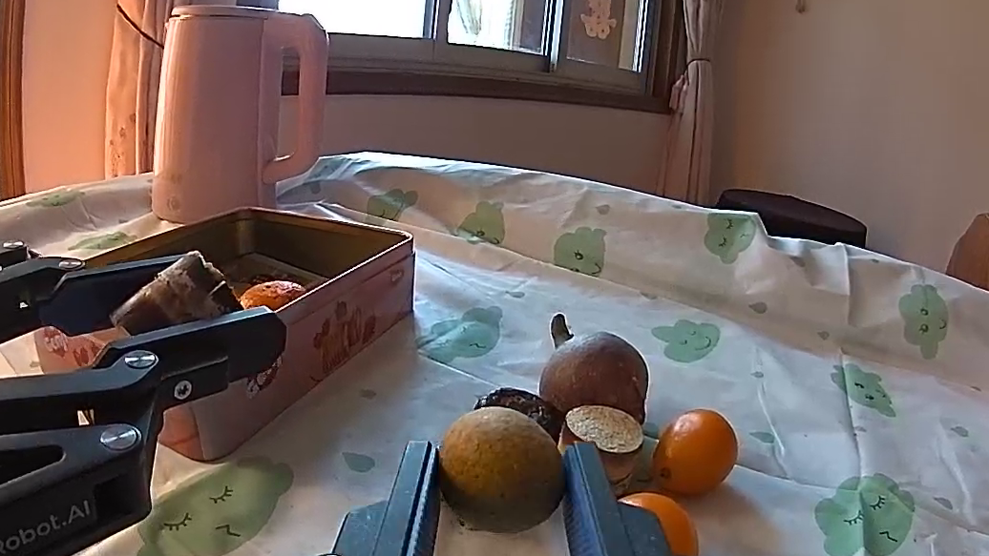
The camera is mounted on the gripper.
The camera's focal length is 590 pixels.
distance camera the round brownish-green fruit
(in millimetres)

108 millimetres

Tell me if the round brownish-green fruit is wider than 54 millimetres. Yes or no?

No

